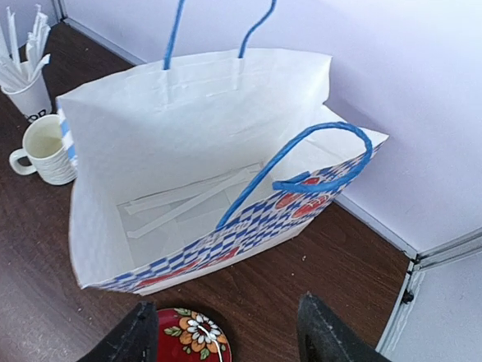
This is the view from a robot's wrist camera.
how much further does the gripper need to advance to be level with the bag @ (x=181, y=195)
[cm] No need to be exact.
33 centimetres
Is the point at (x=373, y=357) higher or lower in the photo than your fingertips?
lower
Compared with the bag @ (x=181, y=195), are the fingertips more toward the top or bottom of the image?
bottom
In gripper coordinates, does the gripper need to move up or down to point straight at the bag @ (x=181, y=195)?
down
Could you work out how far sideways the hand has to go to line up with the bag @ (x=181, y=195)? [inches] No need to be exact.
left: 3 inches
